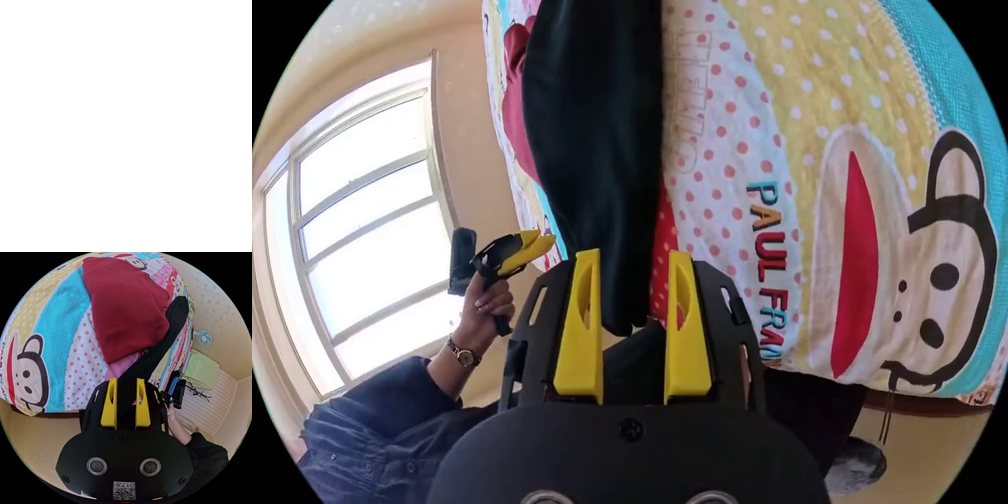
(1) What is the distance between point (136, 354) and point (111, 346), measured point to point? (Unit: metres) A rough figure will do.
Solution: 0.14
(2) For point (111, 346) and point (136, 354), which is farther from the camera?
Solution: point (136, 354)
